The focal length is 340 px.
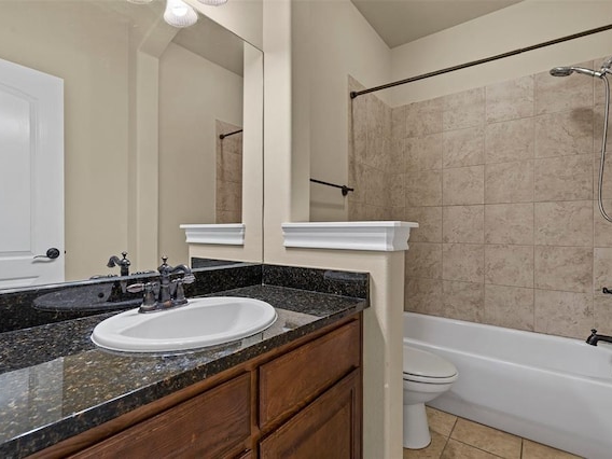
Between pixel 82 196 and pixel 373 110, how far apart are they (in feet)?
6.88

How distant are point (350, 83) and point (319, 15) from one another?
0.48 m

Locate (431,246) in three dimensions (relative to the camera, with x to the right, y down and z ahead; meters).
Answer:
(0.96, 0.13, 2.64)

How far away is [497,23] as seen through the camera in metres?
2.36

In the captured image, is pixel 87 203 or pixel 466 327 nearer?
pixel 87 203

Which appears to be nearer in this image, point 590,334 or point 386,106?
point 590,334

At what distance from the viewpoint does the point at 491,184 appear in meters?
2.38

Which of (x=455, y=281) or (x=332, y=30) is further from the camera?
(x=455, y=281)

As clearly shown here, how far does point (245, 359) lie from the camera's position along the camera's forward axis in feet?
2.43

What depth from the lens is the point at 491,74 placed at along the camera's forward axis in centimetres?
238

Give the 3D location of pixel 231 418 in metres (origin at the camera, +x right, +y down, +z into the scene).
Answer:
(-0.16, 0.40, 0.72)

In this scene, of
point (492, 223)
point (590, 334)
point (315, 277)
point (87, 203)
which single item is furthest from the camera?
point (492, 223)

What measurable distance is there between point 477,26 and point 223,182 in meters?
2.19

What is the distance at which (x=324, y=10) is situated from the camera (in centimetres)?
206

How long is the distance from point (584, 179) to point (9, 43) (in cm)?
271

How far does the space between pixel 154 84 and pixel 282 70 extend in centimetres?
53

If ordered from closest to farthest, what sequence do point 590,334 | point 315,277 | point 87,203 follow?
point 87,203, point 315,277, point 590,334

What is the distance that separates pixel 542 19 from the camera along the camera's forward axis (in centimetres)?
220

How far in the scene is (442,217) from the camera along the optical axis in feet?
8.48

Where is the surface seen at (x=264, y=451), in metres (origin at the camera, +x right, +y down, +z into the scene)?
(-0.10, 0.52, 0.80)

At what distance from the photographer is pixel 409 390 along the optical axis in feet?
5.47

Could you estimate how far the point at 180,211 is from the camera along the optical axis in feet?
4.33

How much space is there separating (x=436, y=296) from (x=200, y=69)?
2.19 meters
